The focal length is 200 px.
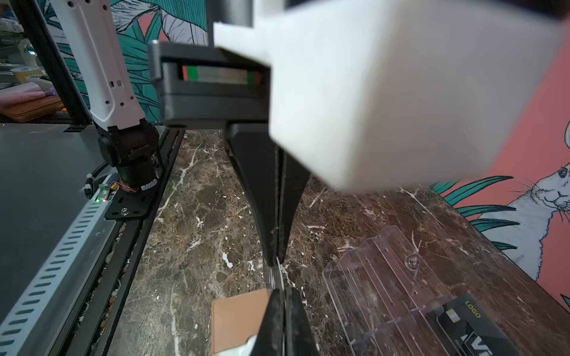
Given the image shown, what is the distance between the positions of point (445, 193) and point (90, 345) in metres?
0.79

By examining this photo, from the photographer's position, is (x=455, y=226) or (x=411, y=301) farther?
(x=455, y=226)

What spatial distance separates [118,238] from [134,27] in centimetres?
53.0

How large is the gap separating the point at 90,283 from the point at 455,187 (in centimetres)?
80.6

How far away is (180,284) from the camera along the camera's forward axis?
1.003 feet

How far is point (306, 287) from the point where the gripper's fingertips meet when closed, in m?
0.26

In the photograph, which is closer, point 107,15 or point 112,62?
point 107,15

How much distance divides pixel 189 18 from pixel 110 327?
0.66 m

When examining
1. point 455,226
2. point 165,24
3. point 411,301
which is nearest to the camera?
point 411,301

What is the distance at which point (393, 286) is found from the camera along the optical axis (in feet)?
0.91

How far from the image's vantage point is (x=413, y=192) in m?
0.54

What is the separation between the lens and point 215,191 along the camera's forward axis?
1.523ft

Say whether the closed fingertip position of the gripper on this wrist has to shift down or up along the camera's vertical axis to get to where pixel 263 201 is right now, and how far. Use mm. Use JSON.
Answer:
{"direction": "up", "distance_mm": 42}

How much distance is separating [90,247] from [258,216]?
38.8 centimetres

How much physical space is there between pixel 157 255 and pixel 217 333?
162 millimetres

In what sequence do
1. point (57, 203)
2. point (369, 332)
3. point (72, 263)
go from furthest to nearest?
point (57, 203) → point (72, 263) → point (369, 332)

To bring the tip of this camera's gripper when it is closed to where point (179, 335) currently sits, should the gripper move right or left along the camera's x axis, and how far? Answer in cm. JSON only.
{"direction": "left", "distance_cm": 13.6}

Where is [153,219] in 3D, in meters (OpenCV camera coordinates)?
(-0.252, 0.066, 0.389)

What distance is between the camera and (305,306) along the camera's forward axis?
30.3 centimetres

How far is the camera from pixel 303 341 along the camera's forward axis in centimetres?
6.3

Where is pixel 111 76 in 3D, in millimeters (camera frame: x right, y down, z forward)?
(-257, -149, 298)

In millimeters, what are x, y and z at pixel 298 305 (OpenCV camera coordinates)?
(6, 46, 79)

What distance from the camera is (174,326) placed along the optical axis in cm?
26.6

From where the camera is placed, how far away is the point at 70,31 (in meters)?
0.26

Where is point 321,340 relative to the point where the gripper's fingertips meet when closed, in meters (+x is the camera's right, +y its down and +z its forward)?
(0.052, 0.150, 0.177)

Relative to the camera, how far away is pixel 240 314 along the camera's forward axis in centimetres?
27.8

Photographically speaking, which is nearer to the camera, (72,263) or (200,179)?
(72,263)
